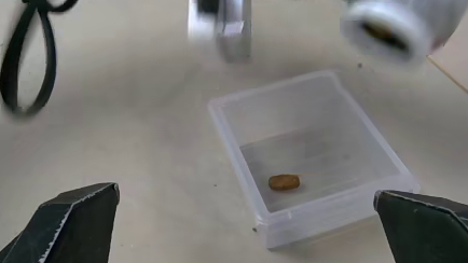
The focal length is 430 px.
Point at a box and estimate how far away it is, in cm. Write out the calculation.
Pixel: (301, 126)
Opposite edges: (238, 179), (373, 125)
Size in pixels = √((373 − 238)² + (179 − 125)²) = 145 px
True size ≈ 10.1 cm
Distance from the camera = focal length × true size / size in pixels = 430 × 10.1 / 145 = 30.0 cm
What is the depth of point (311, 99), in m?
0.320
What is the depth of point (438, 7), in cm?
16.5
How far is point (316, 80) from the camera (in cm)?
32.7
